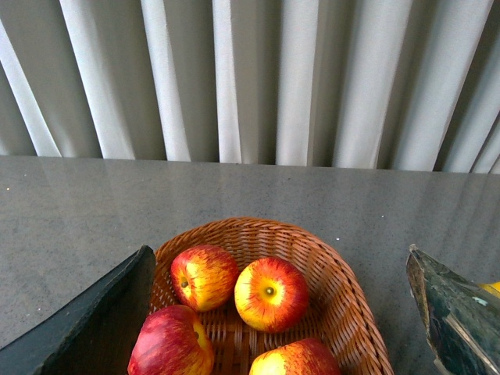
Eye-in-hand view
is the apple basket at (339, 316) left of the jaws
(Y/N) N
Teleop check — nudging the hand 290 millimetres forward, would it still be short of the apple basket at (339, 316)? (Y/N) N
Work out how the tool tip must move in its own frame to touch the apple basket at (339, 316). right by 80 millimetres / down by 189 millimetres / forward by 125 millimetres
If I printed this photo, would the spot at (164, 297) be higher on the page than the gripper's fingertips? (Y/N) N
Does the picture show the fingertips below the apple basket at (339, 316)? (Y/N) N
